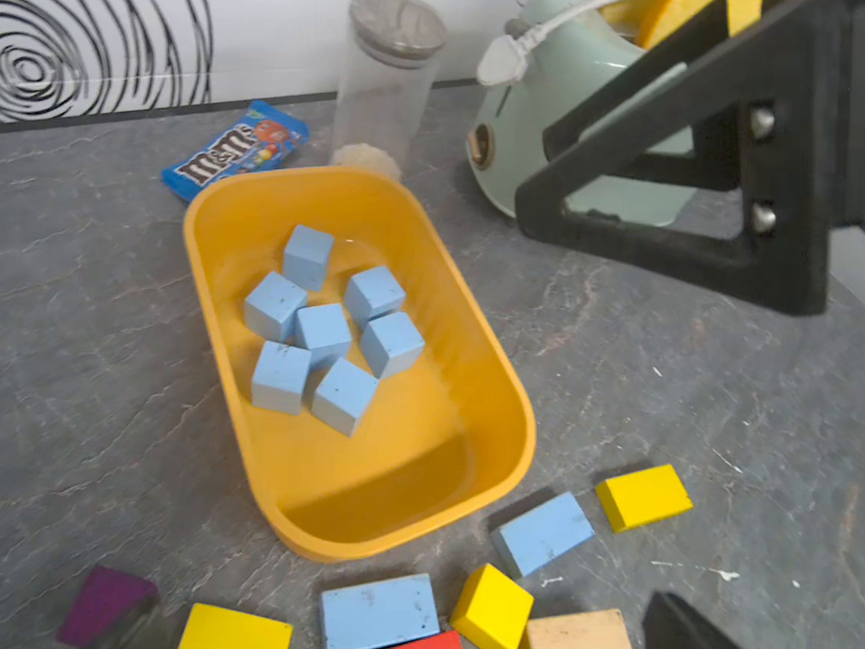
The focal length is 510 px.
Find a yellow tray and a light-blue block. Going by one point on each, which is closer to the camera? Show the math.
Yellow tray: pixel (437, 453), depth ≈ 34.0 cm
Light-blue block: pixel (376, 615), depth ≈ 26.8 cm
Comparison: 26.8 < 34.0
Closer to the camera: light-blue block
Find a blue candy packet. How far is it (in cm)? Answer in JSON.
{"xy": [250, 148], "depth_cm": 44.4}
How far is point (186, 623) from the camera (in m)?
0.247
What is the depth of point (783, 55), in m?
0.107
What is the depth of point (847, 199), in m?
0.113
